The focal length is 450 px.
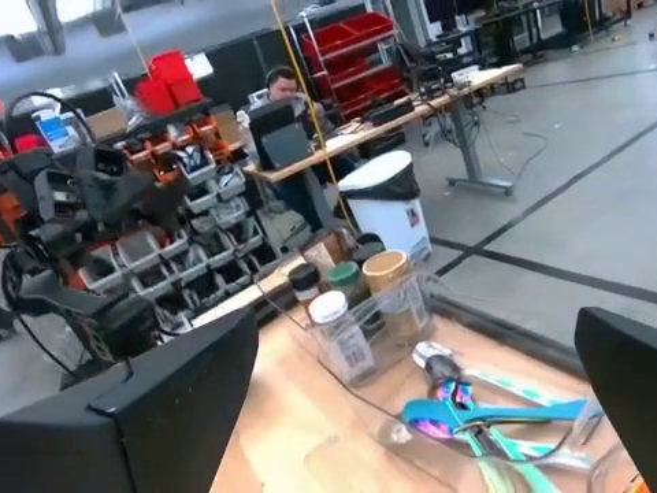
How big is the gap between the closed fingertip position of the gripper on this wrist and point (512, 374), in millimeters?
413

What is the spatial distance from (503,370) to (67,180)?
526 millimetres

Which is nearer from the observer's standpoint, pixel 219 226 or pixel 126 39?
pixel 219 226

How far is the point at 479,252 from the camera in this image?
7.865 feet

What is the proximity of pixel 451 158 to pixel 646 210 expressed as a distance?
201.7 centimetres

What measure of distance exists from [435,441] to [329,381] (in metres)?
0.19

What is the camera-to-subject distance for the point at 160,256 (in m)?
2.31

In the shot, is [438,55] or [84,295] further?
[438,55]

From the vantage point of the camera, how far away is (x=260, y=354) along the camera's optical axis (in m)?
0.70

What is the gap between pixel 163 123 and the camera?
2.22 meters

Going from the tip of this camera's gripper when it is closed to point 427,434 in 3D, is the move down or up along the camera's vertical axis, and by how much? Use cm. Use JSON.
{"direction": "down", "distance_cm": 16.0}

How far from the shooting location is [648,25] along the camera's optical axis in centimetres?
494.8

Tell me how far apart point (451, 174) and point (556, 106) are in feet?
5.04

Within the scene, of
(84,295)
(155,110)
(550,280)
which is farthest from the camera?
(155,110)

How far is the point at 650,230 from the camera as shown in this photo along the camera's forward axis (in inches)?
76.62

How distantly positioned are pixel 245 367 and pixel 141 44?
215.47 inches

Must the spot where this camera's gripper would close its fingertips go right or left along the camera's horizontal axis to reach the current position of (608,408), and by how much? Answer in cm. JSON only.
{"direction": "right", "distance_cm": 3.9}

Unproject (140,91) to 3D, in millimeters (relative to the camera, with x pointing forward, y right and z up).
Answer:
(2222, -896, 746)

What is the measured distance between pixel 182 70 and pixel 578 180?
238.2 cm

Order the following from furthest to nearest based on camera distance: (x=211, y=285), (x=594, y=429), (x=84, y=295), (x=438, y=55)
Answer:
(x=438, y=55) > (x=211, y=285) > (x=84, y=295) > (x=594, y=429)

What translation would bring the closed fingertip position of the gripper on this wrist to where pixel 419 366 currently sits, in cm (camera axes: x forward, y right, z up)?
(42.5, 9.0, -12.7)

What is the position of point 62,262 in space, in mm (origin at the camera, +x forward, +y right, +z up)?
(610, -344, -21)

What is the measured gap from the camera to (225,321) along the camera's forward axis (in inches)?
3.85

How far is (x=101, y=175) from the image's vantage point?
51.7cm

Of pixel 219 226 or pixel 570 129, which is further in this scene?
pixel 570 129

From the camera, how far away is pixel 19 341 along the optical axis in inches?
148.52

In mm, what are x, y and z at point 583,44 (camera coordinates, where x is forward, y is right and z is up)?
(5348, 3263, 2586)
